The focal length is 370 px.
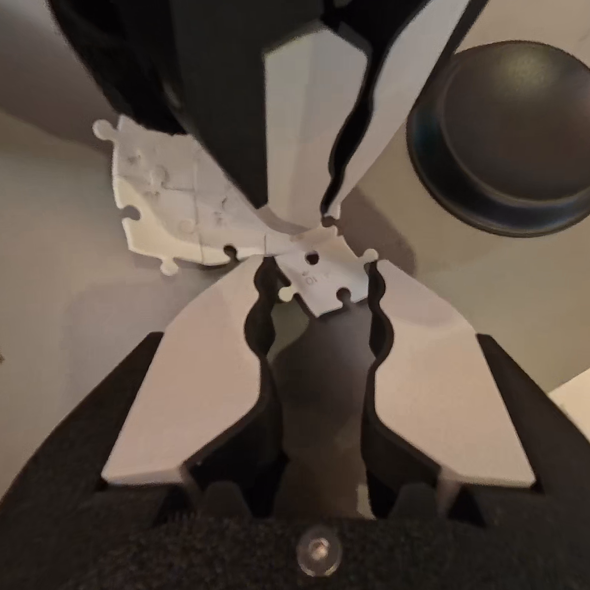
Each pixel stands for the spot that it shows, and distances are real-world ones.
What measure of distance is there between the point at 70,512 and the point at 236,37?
7.3cm

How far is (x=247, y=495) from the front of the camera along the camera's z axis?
0.138 metres

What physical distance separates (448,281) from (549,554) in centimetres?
10.9

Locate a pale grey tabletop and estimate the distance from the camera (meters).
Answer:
(24, 233), 0.160 meters

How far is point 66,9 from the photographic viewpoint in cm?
6.8

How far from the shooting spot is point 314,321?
5.79 inches

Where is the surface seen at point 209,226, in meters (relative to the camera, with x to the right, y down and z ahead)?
(-0.031, -0.026, 0.142)

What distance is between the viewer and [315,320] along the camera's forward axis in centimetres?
14.7

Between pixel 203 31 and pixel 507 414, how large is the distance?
80 millimetres

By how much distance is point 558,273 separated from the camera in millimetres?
144

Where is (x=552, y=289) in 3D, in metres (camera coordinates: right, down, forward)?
(0.106, -0.002, 0.143)

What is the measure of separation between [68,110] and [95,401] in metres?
0.147

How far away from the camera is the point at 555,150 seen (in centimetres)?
14.0

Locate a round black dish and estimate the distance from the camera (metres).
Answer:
[517, 139], 0.141 metres

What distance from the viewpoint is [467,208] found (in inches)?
5.76

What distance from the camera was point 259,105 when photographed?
0.065 metres
